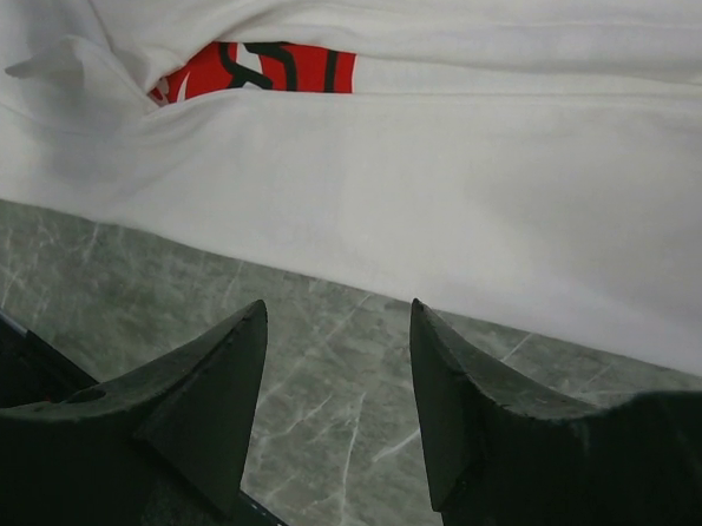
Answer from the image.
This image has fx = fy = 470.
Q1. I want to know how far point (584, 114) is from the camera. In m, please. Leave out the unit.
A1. 0.198

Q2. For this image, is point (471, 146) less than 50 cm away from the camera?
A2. yes

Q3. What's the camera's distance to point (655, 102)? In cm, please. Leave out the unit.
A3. 18.6

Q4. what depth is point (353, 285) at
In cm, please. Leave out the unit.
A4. 27.3

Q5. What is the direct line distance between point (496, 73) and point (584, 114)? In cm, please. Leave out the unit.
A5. 4.3

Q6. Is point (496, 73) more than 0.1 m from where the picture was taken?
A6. yes

